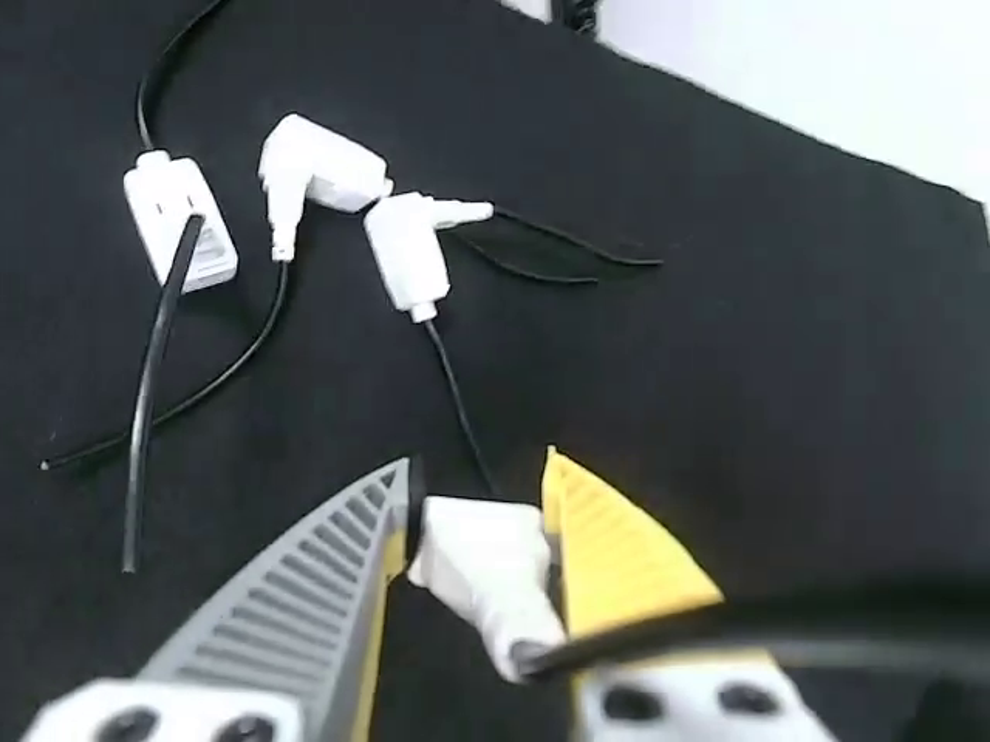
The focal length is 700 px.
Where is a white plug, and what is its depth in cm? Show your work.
Pixel: (404, 223)
Edges: (367, 213), (442, 256)
Apparent size = √((442 − 367)² + (256 − 213)²) = 86 px
Real size ≈ 4.0 cm
Depth = focal length × real size / apparent size = 700 × 4.0 / 86 = 32.6 cm
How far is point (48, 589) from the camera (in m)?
0.255
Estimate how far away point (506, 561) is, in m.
0.110
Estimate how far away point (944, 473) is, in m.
0.500
